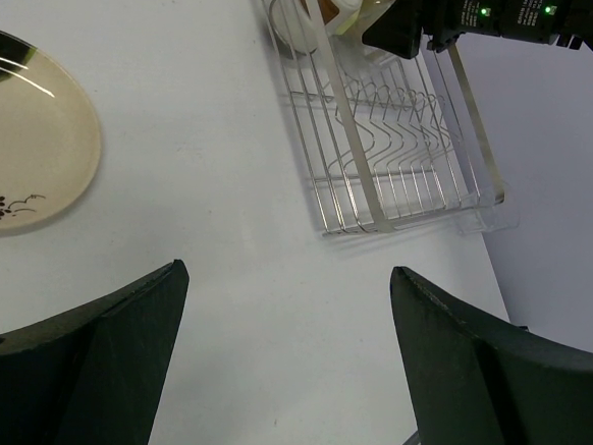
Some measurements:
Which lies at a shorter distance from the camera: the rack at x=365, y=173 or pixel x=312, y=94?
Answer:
rack at x=365, y=173
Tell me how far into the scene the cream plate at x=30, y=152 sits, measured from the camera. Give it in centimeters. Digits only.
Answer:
30.1
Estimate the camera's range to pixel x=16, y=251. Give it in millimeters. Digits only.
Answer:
280
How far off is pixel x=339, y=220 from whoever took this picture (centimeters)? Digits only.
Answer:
49.0
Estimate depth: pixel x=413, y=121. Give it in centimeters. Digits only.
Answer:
67.9
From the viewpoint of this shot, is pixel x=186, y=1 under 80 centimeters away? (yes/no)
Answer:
Yes
